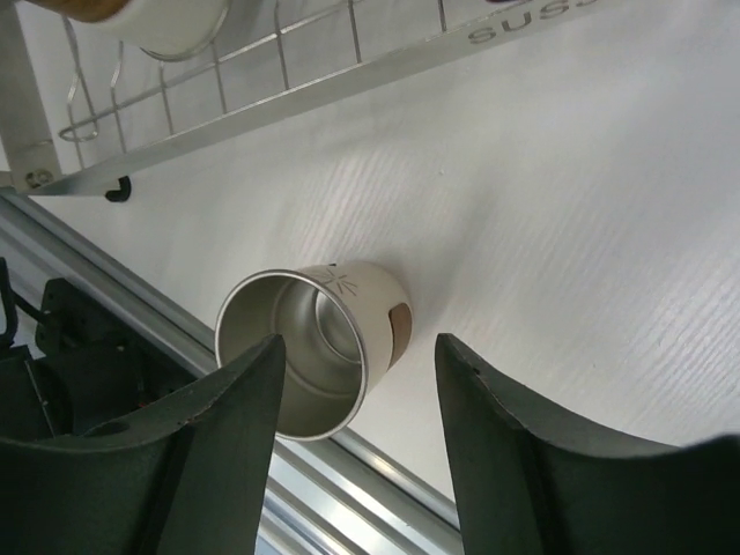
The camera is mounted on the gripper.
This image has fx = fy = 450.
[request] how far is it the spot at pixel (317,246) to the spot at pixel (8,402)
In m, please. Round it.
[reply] 0.19 meters
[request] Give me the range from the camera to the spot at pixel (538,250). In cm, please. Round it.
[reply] 23 centimeters
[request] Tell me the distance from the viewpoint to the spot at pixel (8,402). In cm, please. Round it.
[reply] 24 centimeters
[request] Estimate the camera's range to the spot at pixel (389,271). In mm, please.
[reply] 261 millimeters
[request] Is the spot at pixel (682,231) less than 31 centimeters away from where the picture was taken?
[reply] yes
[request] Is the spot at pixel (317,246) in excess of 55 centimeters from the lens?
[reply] no
